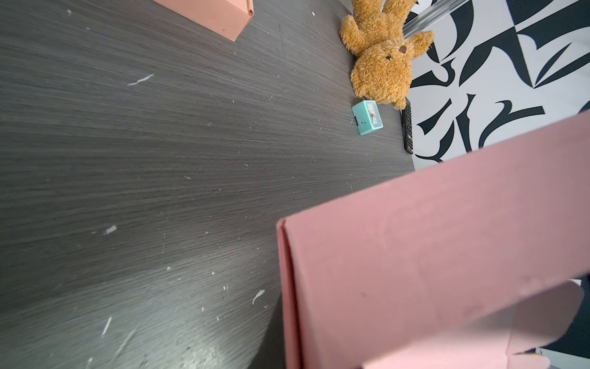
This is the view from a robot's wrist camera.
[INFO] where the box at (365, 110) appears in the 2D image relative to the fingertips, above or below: above
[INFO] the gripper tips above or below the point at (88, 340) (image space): above
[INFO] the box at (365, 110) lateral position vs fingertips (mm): right by 133
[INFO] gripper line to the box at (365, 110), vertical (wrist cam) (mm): up by 11
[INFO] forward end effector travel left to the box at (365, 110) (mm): 365
